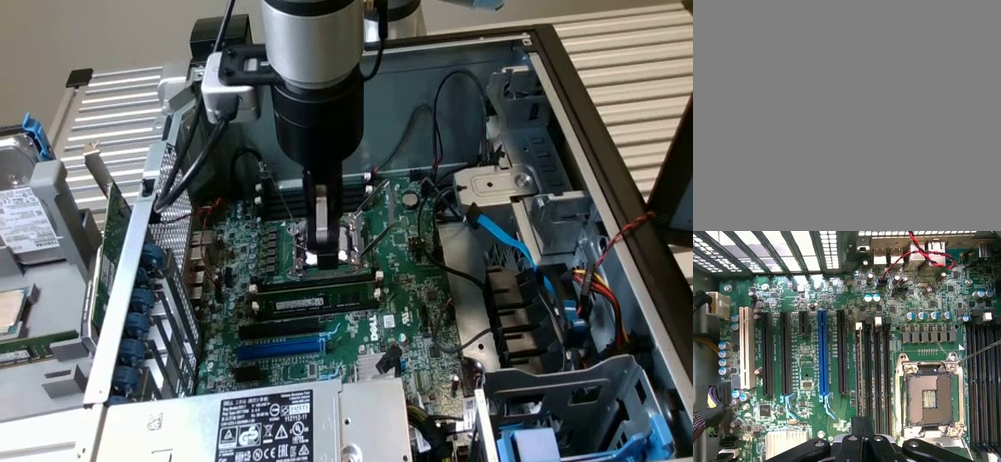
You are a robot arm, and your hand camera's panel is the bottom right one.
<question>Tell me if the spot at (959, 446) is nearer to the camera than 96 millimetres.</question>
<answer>no</answer>
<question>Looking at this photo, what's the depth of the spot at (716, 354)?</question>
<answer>22.3 centimetres</answer>
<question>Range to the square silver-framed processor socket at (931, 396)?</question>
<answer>22.6 centimetres</answer>
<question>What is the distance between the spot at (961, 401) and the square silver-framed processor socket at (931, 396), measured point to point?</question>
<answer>3.4 centimetres</answer>
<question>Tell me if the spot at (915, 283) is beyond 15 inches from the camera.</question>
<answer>no</answer>
